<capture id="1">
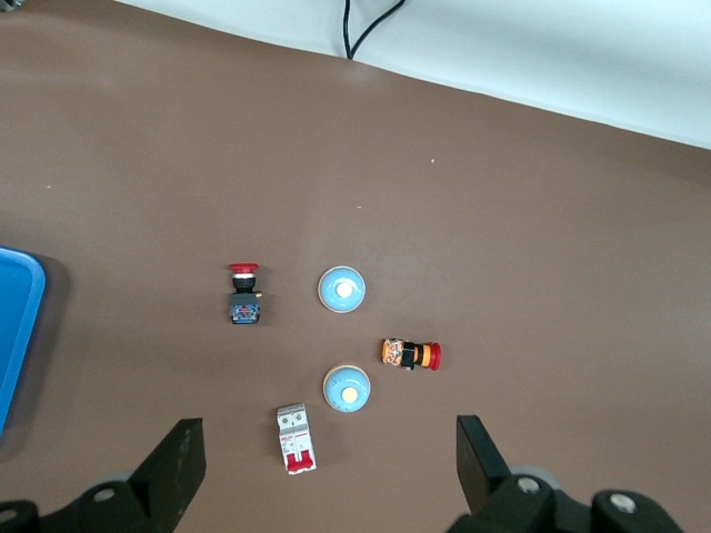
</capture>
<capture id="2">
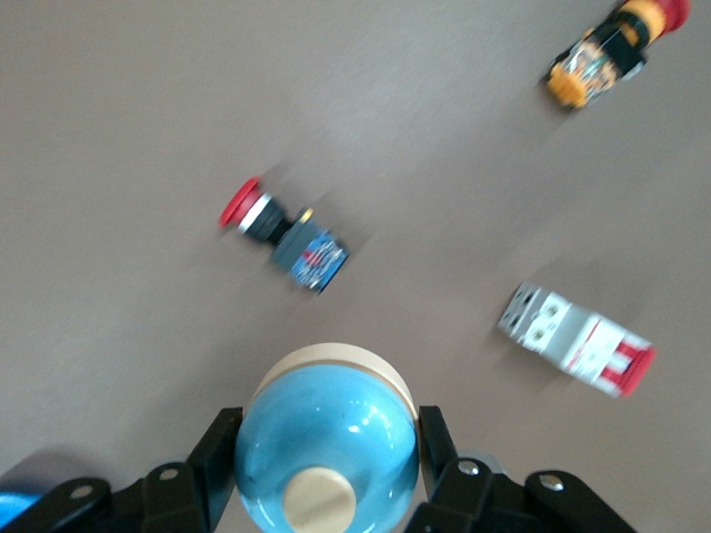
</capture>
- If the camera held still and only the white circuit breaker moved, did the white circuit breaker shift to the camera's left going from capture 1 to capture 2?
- no
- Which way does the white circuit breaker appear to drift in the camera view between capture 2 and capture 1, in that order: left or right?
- left
